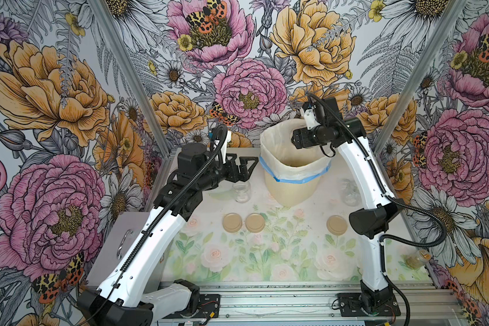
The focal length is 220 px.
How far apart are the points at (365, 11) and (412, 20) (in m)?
0.18
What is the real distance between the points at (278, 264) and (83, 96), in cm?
87.5
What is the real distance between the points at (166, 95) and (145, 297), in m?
0.84
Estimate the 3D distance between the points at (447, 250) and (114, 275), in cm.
103.1
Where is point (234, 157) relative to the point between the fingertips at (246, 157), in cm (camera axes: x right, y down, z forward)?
-3.9, -0.3, 2.5
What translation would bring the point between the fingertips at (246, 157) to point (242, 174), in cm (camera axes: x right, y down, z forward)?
-0.4, 5.1, -8.5
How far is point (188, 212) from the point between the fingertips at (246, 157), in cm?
25.8
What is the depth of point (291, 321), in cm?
73.4
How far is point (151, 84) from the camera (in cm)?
97.3
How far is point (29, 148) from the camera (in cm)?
53.6
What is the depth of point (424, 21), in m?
0.80
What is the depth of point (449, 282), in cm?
80.0
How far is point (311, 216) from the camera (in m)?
0.99
